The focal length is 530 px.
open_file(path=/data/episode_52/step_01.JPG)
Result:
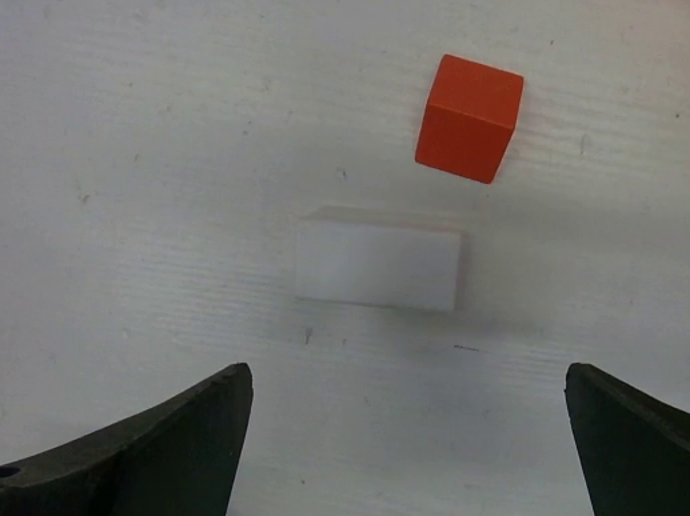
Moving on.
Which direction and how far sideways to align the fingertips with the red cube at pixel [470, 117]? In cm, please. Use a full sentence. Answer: Seen from the wrist camera, the red cube at pixel [470, 117] is offset from the fingertips by 1.9cm to the right.
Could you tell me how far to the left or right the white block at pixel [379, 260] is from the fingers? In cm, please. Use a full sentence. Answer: The TCP must translate sideways to align with the white block at pixel [379, 260], by 1.2cm to the left.
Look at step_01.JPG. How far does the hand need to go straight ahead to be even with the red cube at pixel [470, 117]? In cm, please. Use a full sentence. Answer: The forward distance from the fingertips along the gripper's axis to the red cube at pixel [470, 117] is 7.3cm.
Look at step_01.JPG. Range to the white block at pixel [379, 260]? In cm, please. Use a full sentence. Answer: In camera coordinates, the white block at pixel [379, 260] has a depth of 19.0cm.
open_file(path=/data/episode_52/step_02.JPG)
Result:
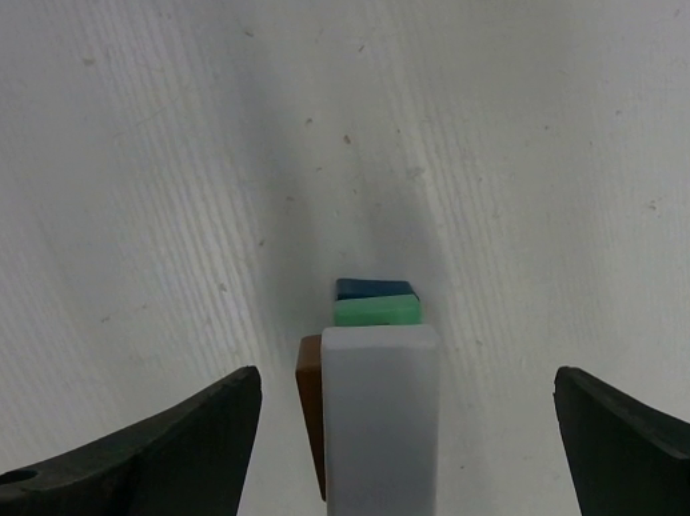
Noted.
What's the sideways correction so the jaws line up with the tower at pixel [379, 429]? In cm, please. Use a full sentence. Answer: The horizontal offset in the image from the tool tip to the tower at pixel [379, 429] is 0.8cm to the left.
